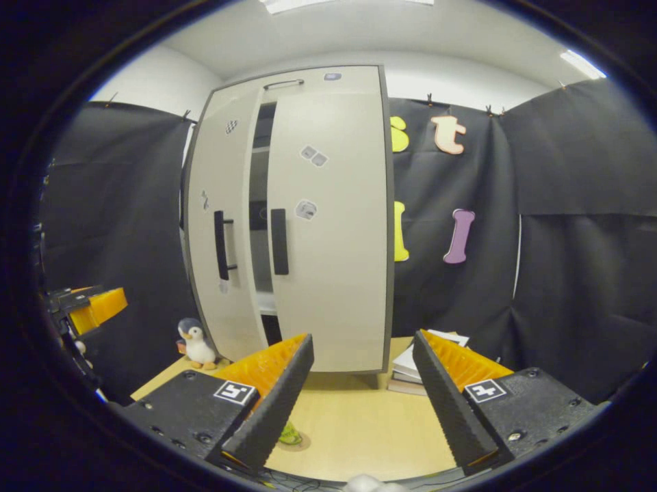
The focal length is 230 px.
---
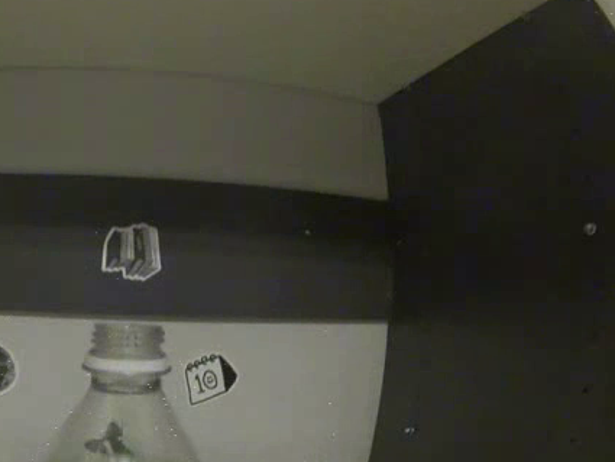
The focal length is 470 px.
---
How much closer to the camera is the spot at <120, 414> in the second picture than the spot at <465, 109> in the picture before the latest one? 67.2 cm.
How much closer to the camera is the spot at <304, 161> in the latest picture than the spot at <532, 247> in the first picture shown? 34.5 cm.
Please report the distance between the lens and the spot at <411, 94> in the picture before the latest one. 85.1 cm.
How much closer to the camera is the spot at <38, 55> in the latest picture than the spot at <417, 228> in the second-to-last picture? 67.2 cm.
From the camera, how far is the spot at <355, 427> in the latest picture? 34.7 cm.
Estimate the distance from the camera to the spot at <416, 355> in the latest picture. 34.0 cm.
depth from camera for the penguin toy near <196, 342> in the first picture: 64.1 cm.
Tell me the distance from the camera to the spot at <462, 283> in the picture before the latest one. 93.4 cm.
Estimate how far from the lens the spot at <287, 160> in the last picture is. 35.5 cm.
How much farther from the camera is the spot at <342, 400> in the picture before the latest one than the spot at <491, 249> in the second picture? 21.4 cm.
